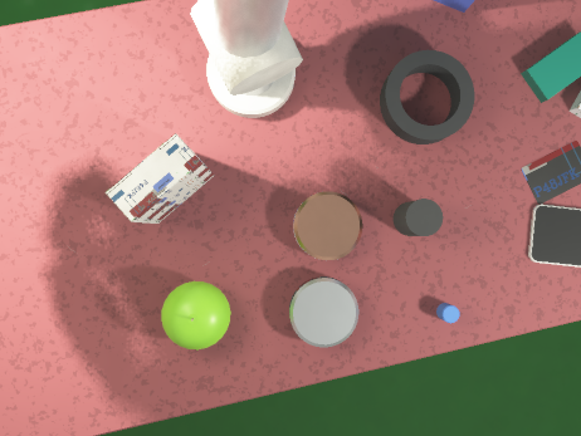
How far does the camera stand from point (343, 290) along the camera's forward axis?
2.888 ft

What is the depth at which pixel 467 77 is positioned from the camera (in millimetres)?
877

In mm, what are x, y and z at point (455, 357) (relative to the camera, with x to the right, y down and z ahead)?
(389, 328, 1676)

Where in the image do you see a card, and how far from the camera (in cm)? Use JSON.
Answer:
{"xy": [557, 172], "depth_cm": 92.5}

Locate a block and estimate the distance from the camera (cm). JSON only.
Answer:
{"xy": [561, 67], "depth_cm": 90.3}

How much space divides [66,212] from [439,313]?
0.480 m

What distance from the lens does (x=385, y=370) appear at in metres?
1.672

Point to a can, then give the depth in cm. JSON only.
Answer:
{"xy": [323, 312], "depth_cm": 87.9}

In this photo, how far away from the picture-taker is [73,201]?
0.909 meters

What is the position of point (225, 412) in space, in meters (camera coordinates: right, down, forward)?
(-0.146, 0.444, 1.660)

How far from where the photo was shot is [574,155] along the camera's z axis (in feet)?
3.038

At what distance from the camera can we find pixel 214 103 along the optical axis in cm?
91.6

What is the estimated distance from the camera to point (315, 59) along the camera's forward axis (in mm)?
921

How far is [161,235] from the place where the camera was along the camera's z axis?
911 millimetres
